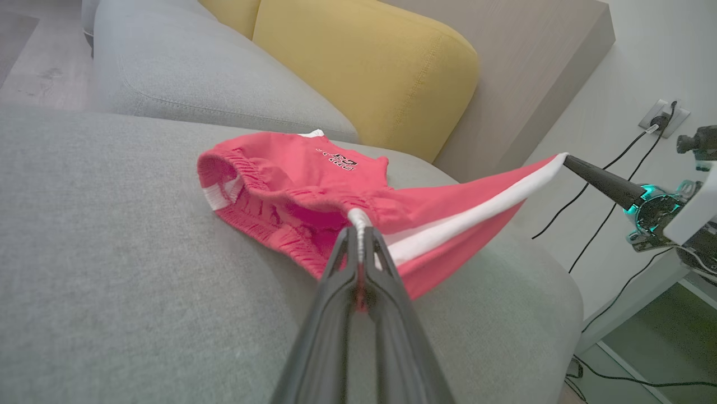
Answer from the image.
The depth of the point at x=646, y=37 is 30.4in.
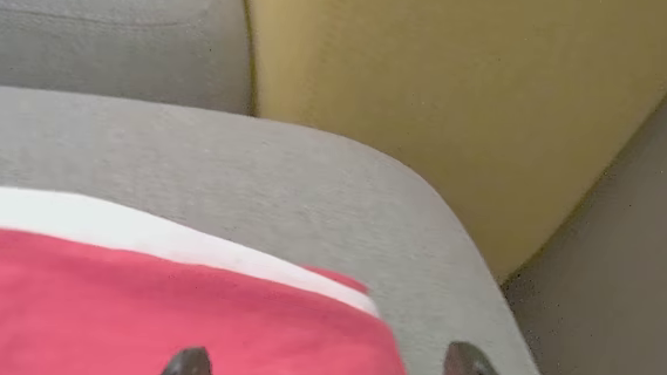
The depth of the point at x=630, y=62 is 17.1in.
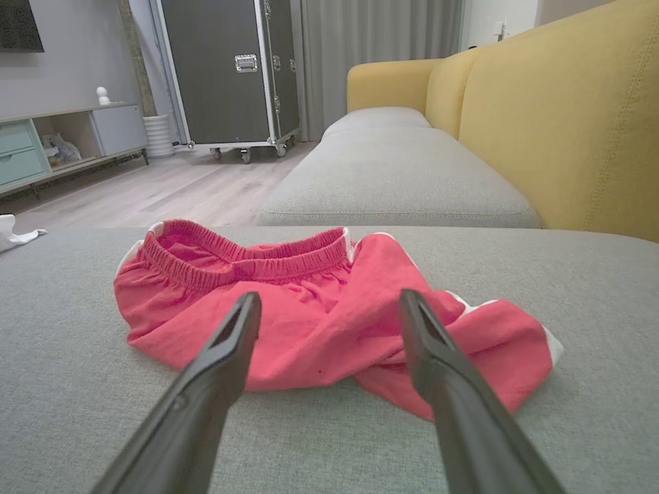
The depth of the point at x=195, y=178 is 94.3in.
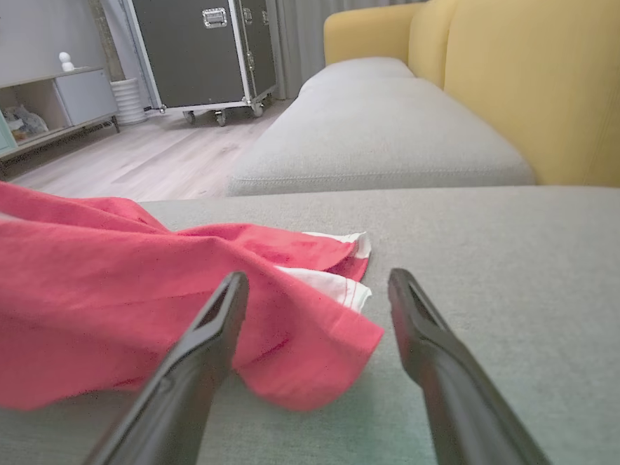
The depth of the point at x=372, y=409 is 6.6in.
